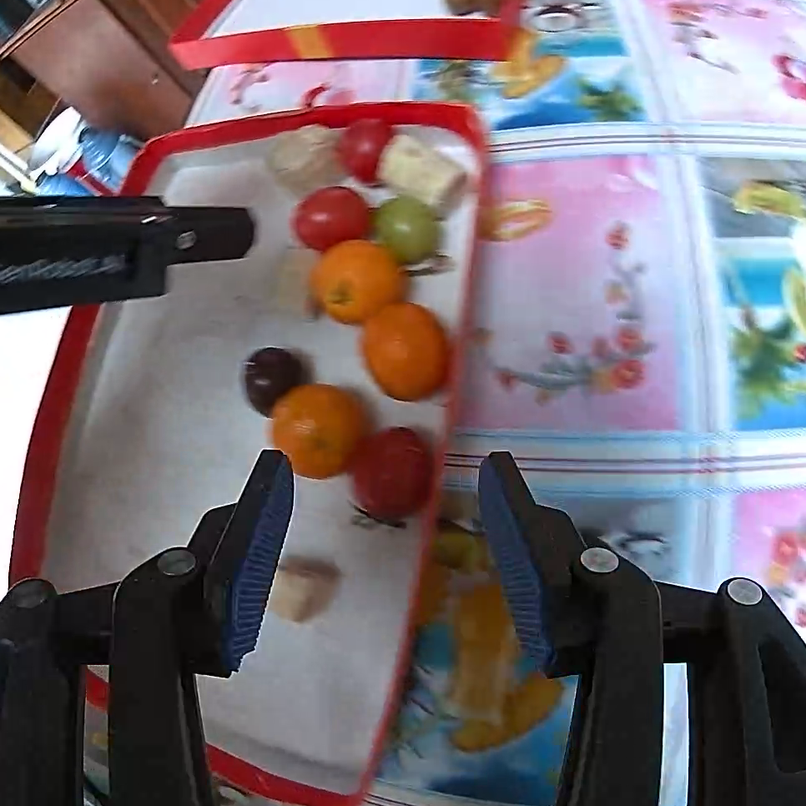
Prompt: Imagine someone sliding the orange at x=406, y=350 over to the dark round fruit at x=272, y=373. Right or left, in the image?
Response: left

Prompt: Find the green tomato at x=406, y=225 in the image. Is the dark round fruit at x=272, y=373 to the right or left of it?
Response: left

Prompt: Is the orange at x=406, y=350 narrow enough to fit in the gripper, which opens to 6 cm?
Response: Yes.

